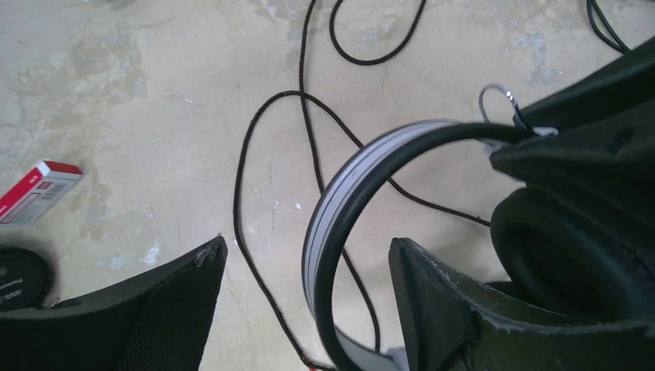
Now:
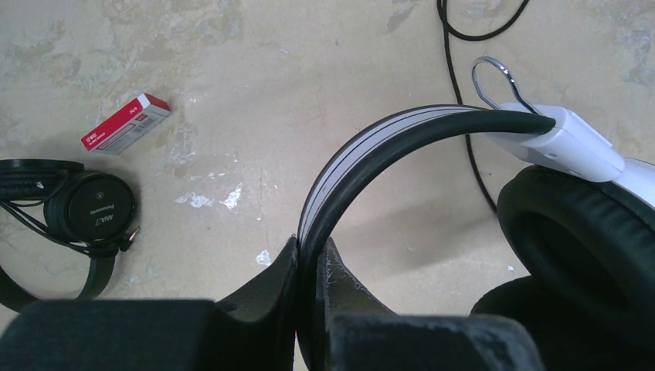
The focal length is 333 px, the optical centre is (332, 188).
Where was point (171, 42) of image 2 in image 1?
[78, 107]
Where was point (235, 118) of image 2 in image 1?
[147, 173]
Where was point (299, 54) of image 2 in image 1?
[203, 102]
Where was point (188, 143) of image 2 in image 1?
[102, 204]
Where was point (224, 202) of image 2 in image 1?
[143, 259]
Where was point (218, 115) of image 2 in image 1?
[130, 172]
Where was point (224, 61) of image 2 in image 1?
[131, 118]
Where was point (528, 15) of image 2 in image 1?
[422, 34]
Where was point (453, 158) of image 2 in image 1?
hidden
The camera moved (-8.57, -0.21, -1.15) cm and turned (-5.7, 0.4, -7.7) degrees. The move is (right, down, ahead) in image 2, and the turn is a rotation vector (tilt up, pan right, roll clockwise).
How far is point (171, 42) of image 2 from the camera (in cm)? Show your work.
Same point in image 1: (78, 107)
Lens distortion: small
With the camera's turn undone = (78, 107) rotated by (5.7, -0.4, 7.7) degrees = (81, 35)
Shift in x = 81 − 171 = -90 px
Pixels from centre = 81 − 332 = -251 px
Depth = (focal length × move right − pixels from centre × move ahead) ÷ shift = (333 × (-8.57) − (-251) × (-1.15)) ÷ (-90) = (-2853.81 − 288.65) ÷ (-90) = -3142.46 ÷ (-90) = 34.9 cm
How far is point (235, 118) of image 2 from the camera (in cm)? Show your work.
Same point in image 1: (147, 173)
Lens distortion: small
With the camera's turn undone = (147, 173) rotated by (5.7, -0.4, 7.7) degrees = (147, 114)
Shift in x = 147 − 235 = -88 px
Pixels from centre = 147 − 332 = -185 px
Depth = (focal length × move right − pixels from centre × move ahead) ÷ shift = (333 × (-8.57) − (-185) × (-1.15)) ÷ (-88) = (-2853.81 − 212.75) ÷ (-88) = -3066.56 ÷ (-88) = 34.8 cm
